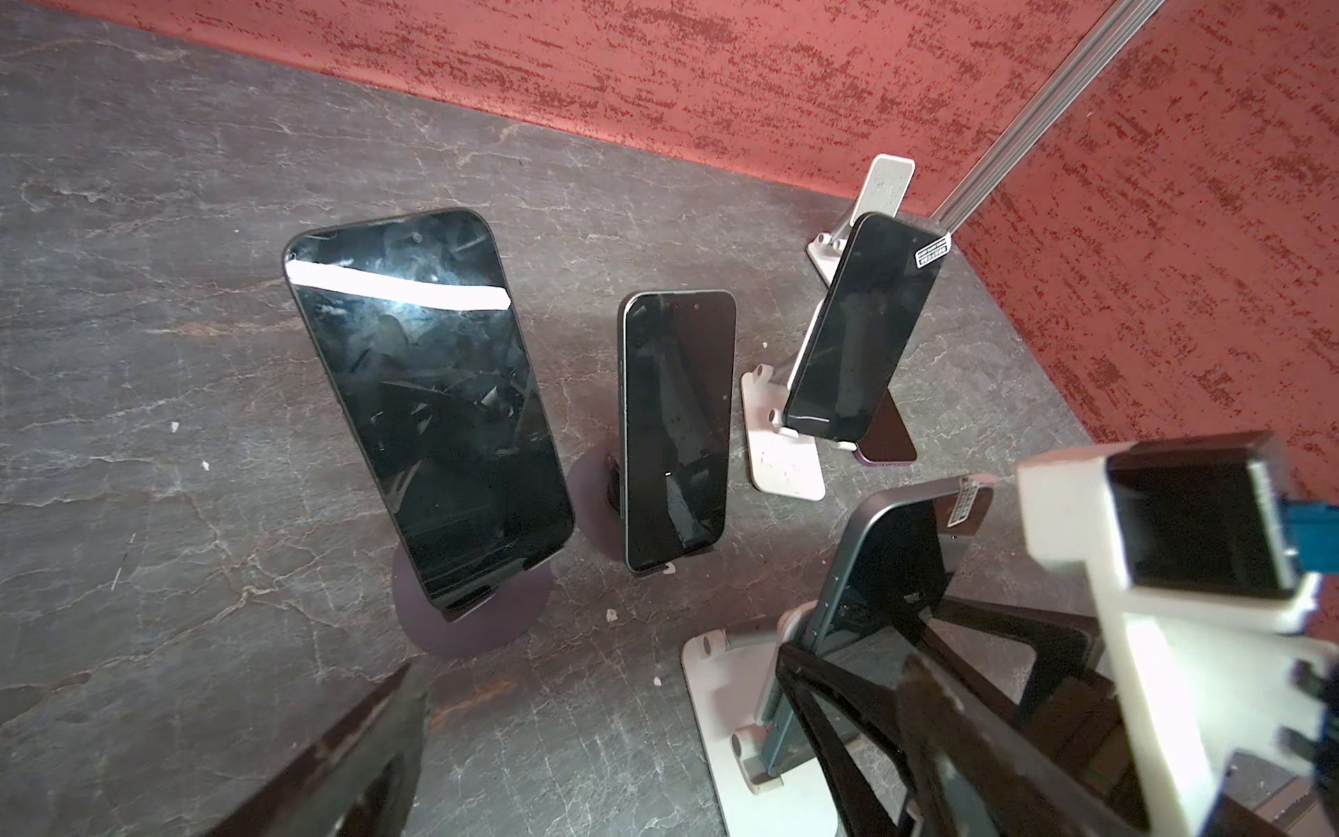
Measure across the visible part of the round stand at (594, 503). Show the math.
Physical size ≈ 6.7 cm
Edges: (591, 448), (598, 550)
Size in pixels = √((598 − 591)² + (550 − 448)²) = 102 px
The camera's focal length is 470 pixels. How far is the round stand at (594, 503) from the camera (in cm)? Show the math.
Depth = focal length × physical size ÷ size in pixels = 470 × 6.7 ÷ 102 = 30.9 cm
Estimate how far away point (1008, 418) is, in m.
0.548
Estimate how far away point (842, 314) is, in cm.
31.9
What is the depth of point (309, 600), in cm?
23.7
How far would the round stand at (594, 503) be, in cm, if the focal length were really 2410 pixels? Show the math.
Depth = focal length × physical size ÷ size in pixels = 2410 × 6.7 ÷ 102 = 158.3 cm
